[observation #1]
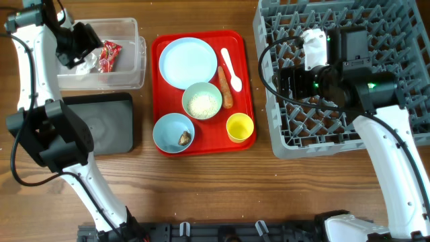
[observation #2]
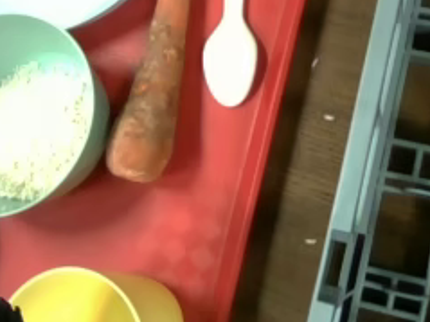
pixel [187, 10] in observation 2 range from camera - 36.0 cm
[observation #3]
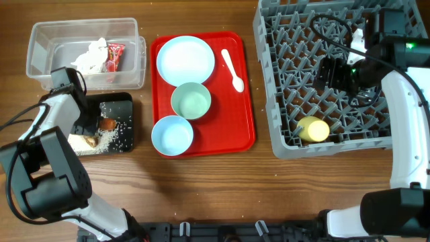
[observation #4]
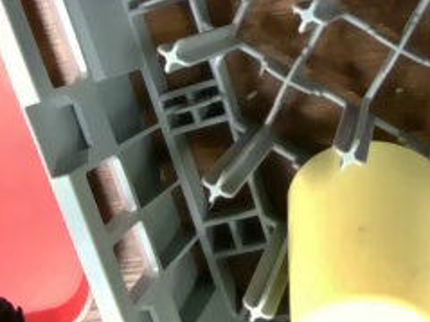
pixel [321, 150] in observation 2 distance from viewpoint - 33.9 cm
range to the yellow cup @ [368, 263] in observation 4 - 20.6 cm
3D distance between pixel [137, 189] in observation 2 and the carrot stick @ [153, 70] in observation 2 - 7.4 cm
